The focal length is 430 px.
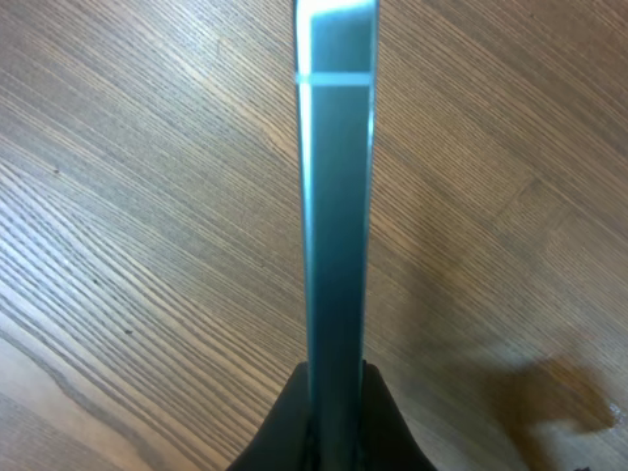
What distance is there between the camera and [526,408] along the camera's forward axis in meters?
0.318

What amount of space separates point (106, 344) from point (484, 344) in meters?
0.282

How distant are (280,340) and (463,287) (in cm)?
14.0

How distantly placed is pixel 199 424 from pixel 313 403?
0.983ft

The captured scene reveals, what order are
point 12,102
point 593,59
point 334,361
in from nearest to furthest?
point 334,361 → point 593,59 → point 12,102

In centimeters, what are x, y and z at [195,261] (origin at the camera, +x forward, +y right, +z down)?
(30.8, -8.4, 1.8)

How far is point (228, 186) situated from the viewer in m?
0.298

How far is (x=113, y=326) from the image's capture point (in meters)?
0.320

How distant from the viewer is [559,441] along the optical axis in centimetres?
32.1

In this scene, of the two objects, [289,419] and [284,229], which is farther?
[284,229]

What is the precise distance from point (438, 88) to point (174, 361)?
0.897 ft

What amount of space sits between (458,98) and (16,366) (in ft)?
1.239

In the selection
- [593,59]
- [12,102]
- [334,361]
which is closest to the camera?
[334,361]

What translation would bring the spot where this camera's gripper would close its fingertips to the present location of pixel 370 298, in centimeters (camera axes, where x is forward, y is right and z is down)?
(21.3, 3.7, 1.2)

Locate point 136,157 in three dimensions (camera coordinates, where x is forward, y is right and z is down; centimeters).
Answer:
(29.7, -12.1, -5.3)

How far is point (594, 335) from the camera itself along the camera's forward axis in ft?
1.002

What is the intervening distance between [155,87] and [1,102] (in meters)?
0.105

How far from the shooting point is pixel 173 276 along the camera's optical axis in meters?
0.311

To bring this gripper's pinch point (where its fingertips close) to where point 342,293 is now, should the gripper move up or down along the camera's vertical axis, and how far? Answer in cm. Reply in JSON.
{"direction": "up", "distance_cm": 2.5}

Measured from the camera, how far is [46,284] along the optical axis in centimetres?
31.6

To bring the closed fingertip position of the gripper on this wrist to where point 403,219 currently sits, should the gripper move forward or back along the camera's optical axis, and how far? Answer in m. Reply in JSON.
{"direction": "forward", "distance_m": 0.202}

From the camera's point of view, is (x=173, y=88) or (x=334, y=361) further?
(x=173, y=88)

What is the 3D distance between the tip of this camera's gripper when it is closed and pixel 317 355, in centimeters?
3.2

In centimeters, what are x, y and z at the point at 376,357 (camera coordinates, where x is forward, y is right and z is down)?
(31.5, 4.7, 9.2)

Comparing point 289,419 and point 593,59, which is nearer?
point 289,419

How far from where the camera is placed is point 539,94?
279 mm

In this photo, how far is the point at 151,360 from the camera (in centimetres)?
32.3
